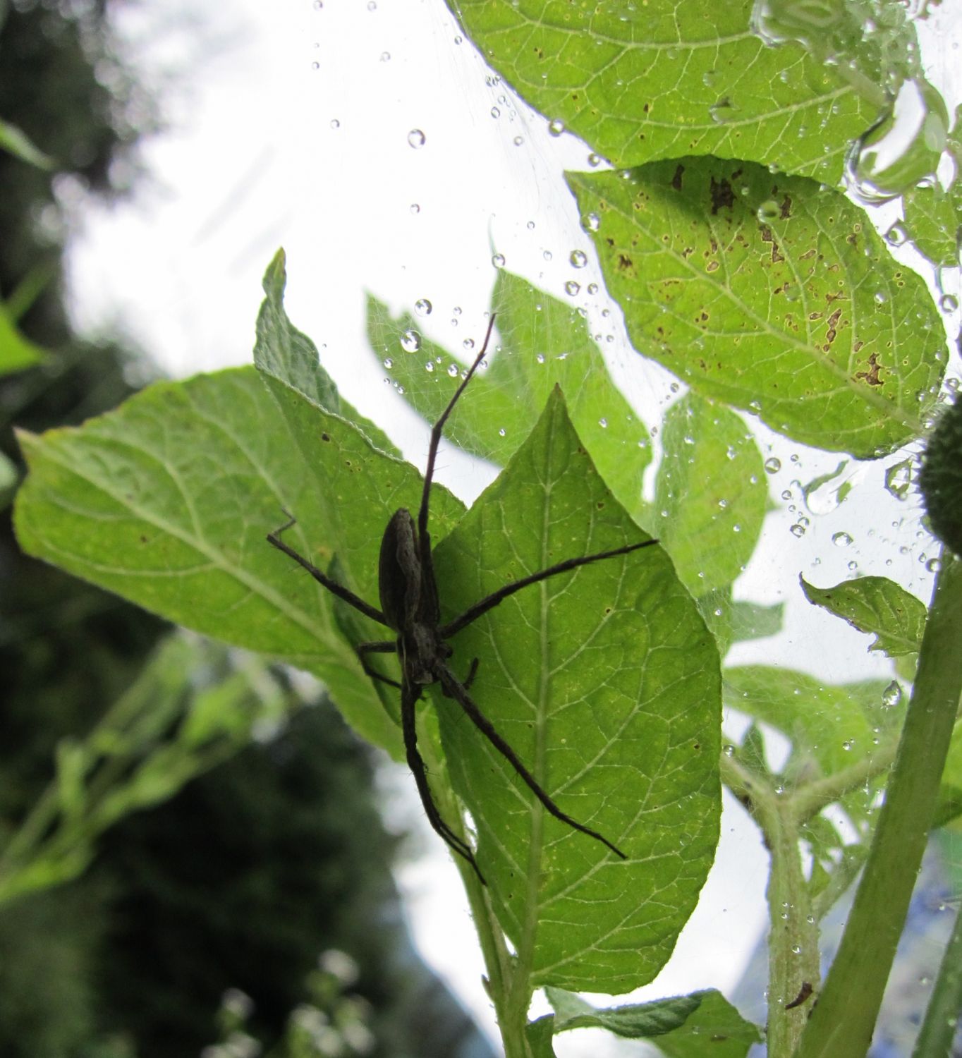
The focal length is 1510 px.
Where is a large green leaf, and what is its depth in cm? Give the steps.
Position in the image: (580, 721)
Edges: (551, 399), (618, 992)
Apparent span = sqrt((618 - 551)**2 + (992 - 399)**2) = 597 px
True span ~ 4.3 cm
Depth = focal length * true span / apparent span = 1510 * 4.3 / 597 = 10.9 cm
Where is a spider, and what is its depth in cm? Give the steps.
Position in the image: (431, 636)
Edges: (483, 882), (491, 319)
Apparent span = sqrt((491 - 483)**2 + (882 - 319)**2) = 563 px
True span ~ 4.7 cm
Depth = focal length * true span / apparent span = 1510 * 4.7 / 563 = 12.6 cm
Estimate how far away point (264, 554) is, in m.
0.143
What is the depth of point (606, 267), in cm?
11.6
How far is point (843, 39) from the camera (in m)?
0.111
